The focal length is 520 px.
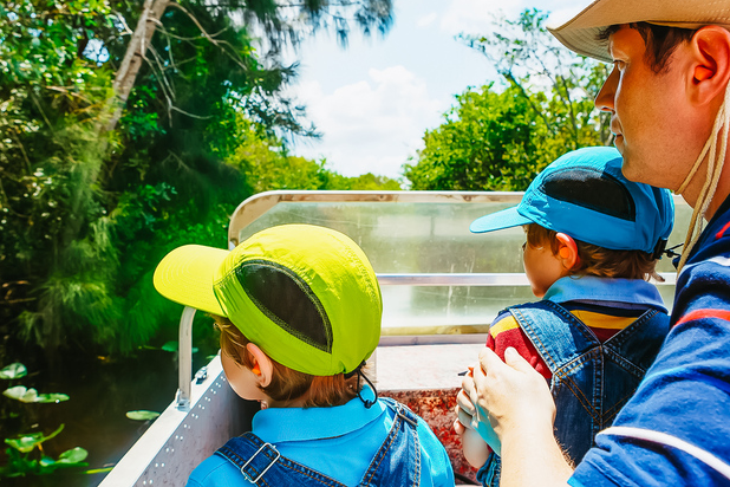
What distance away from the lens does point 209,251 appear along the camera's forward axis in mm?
1326

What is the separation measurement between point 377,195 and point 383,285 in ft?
1.54

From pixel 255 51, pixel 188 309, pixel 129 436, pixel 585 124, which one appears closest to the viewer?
pixel 188 309

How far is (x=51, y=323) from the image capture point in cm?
656

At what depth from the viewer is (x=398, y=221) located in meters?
2.84

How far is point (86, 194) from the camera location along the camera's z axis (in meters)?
6.37

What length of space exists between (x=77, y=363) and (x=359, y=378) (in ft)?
25.5

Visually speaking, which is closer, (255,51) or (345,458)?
(345,458)

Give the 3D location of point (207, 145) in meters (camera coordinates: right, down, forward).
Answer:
(-2.78, -1.71, 8.99)

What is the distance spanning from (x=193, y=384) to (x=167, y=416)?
0.68 ft

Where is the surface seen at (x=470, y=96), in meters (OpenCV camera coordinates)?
(3.26, -4.56, 16.26)

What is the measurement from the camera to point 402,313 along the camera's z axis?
2980 mm

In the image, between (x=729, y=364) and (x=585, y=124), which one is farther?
(x=585, y=124)

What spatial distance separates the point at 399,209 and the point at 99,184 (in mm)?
5786

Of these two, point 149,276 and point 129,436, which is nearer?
point 129,436

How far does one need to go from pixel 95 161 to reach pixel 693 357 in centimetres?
694

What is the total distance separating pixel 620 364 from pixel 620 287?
18 cm

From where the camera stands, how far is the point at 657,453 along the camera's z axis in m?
0.46

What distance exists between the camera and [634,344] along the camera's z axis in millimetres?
1108

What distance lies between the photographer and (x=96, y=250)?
665cm

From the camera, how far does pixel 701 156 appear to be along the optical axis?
71cm

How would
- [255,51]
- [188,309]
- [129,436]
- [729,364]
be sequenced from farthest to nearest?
[255,51], [129,436], [188,309], [729,364]

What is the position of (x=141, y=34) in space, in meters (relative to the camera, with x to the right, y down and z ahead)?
(-3.05, -2.83, 6.93)
